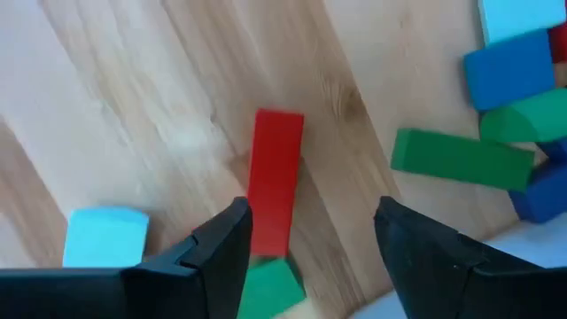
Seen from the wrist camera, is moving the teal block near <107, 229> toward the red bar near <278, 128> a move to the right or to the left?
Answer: Right.
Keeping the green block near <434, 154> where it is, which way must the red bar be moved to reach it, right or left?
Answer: Right.
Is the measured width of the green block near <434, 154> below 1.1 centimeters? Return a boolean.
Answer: False
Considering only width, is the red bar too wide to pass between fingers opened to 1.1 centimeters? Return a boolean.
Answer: True
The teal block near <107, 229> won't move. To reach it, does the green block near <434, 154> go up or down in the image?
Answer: Down.
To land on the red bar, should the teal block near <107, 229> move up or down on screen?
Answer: Up.
